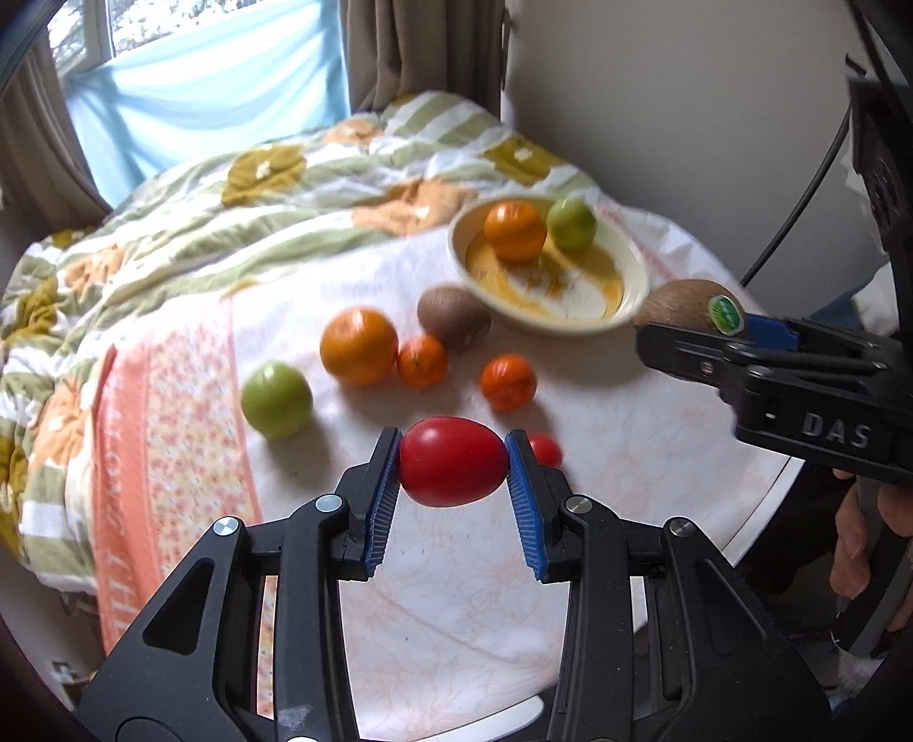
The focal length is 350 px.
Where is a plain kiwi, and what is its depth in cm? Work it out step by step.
Pixel: (451, 315)
Edges: (423, 293), (483, 339)
Size in pixels = √((483 − 423)² + (339 − 293)²) = 76 px
Physical size ≈ 5.9 cm
Distance from the camera = focal length × physical size / size in pixels = 350 × 5.9 / 76 = 27.2 cm
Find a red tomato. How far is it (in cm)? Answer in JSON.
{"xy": [451, 459], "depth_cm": 9.8}
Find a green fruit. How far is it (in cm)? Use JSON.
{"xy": [277, 400], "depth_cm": 20.5}
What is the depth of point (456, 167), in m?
0.750
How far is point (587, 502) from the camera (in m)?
0.077
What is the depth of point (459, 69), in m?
1.036
